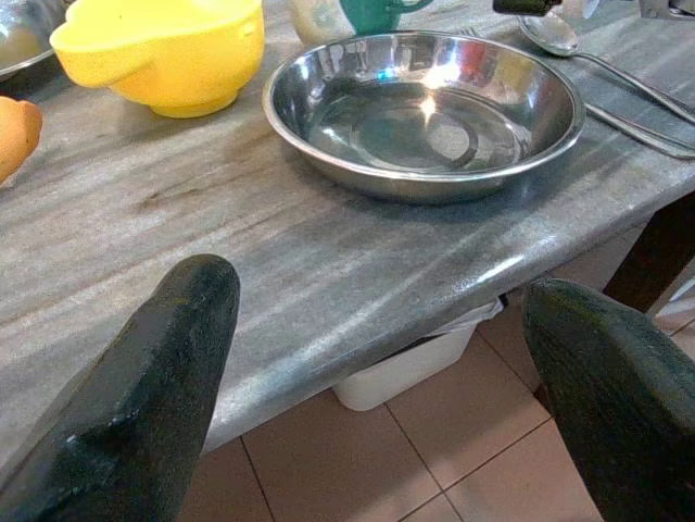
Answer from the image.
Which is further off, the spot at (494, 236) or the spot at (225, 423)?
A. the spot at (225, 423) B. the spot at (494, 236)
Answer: B
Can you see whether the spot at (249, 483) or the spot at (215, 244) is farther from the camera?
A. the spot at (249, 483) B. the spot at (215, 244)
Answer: A
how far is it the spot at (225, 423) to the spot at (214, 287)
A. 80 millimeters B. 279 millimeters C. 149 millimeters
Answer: A
